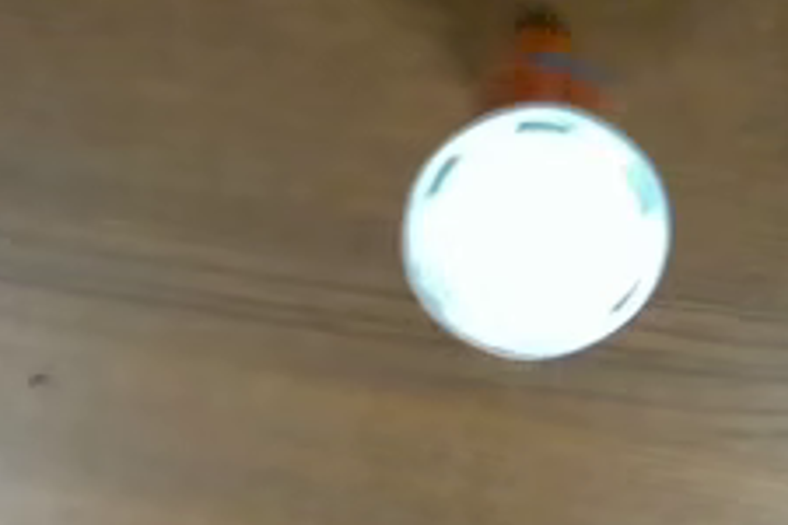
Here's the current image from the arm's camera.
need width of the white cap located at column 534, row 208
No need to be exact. 35 millimetres.
